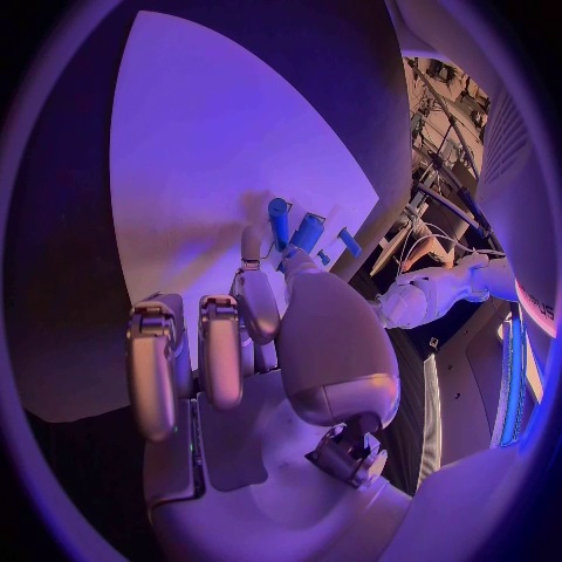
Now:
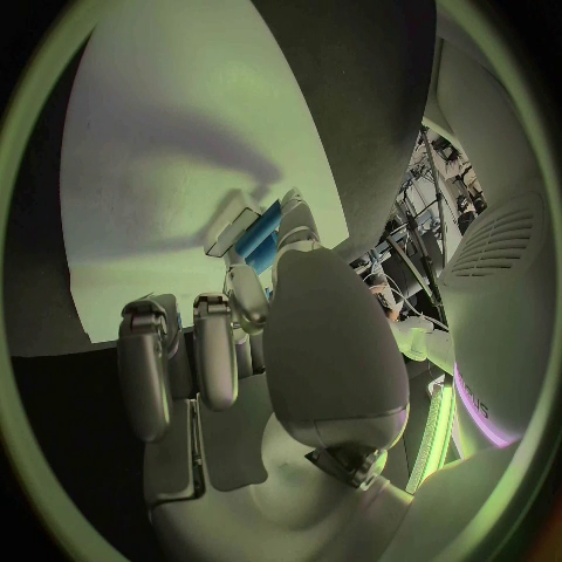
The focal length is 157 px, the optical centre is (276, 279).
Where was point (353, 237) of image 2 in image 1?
[383, 198]
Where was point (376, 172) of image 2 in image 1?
[382, 123]
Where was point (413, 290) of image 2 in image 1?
[461, 231]
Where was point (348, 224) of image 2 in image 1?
[374, 186]
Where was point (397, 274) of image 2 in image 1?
[440, 220]
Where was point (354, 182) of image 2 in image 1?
[365, 142]
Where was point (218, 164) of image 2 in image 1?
[247, 174]
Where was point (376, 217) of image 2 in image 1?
[399, 169]
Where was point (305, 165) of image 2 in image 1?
[317, 146]
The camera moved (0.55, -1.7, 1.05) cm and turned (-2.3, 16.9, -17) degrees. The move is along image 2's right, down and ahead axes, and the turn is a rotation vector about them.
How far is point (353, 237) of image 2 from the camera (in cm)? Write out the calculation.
Same point in image 1: (383, 198)
Lens distortion: too large to triangulate
Estimated depth ≈ 35.4 cm
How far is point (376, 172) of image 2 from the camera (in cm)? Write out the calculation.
Same point in image 1: (382, 123)
Lens distortion: too large to triangulate
Estimated depth ≈ 16.6 cm
